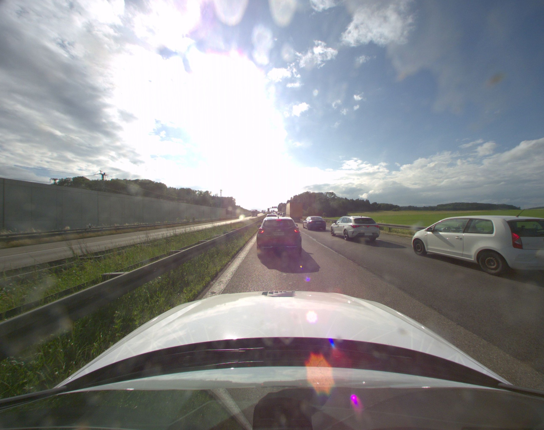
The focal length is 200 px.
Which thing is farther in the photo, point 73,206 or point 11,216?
point 73,206

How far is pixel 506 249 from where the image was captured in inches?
188

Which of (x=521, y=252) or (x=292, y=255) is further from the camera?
(x=292, y=255)

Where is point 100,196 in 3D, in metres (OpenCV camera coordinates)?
(-25.40, -2.42, 29.48)

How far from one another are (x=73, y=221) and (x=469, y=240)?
36.5 meters

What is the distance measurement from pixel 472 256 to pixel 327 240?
6.83 meters

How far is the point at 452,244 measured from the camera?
6.11 meters

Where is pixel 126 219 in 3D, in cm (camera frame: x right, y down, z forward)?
(-2534, 93, 3452)

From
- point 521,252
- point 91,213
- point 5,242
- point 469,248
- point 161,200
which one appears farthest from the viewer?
point 161,200

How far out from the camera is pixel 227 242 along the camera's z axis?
9.20 metres

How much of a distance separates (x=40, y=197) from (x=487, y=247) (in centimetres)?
3495

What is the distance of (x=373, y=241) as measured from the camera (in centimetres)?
1113

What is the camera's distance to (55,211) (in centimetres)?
2337

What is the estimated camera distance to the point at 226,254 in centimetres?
761

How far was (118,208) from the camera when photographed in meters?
32.8

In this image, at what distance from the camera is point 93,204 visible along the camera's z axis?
28310 mm

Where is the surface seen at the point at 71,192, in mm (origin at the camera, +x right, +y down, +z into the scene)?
(-25379, -2595, 25295)

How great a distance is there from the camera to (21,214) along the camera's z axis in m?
20.1

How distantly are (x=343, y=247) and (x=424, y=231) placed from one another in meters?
3.15

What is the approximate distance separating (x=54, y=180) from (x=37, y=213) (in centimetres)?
4895

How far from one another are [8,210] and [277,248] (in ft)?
91.4

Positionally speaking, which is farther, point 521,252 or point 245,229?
point 245,229

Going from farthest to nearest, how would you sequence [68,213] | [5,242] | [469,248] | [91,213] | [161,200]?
[161,200], [91,213], [68,213], [5,242], [469,248]
